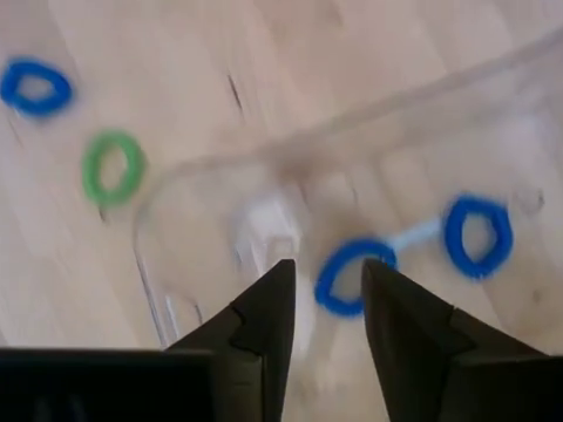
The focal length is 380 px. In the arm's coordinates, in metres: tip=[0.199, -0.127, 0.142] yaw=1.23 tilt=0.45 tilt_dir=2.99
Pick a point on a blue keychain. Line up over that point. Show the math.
Blue keychain: at (39, 107)
Going straight down, the gripper lands at: (331, 264)
Offset right in the image ≈ -0.217 m
Offset up in the image ≈ 0.119 m
Image right, in the arm's axes = (cos(yaw), sin(yaw)) = (cos(1.23), sin(1.23)) = (0.334, 0.942)
Image up, in the arm's axes = (-sin(yaw), cos(yaw)) = (-0.942, 0.334)
Move = offset right * image right + offset up * image up = -0.217 * (0.334, 0.942) + 0.119 * (-0.942, 0.334) = (-0.185, -0.165) m
Goal = tip + move = (0.199, -0.127) + (-0.185, -0.165) = (0.014, -0.292) m
Length of the move = sqrt((-0.185)^2 + (-0.165)^2) = 0.248 m
Lined up before the move (within 0.02 m)? 0.248 >= 0.02, so no
